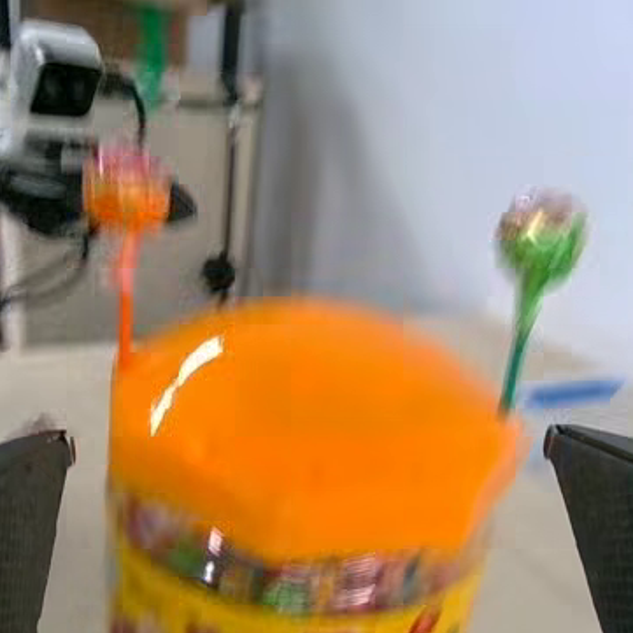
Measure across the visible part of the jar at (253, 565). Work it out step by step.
Real span ≈ 11.5 cm
Endpoints: (114, 565), (483, 565)
Span in pixels = 483 - 114 = 369 px
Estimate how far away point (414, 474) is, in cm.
18.3
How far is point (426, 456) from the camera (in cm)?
18.7
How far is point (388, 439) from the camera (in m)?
0.191
